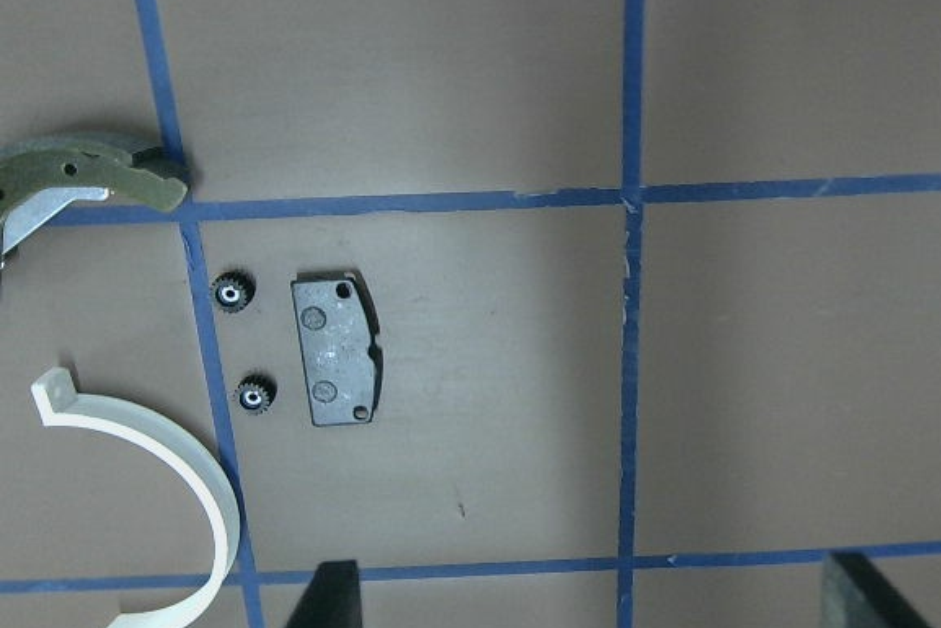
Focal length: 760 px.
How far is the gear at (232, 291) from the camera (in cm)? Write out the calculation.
Actual span ≈ 2.4 cm
Endpoints: (218, 306), (248, 276)
Apparent span = √((248 − 218)² + (306 − 276)²) = 42 px
Distance = focal length × actual span / apparent span = 760 × 2.4 / 42 = 43.4 cm
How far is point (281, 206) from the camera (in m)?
0.407
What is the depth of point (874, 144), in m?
0.404
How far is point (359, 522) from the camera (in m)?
0.473
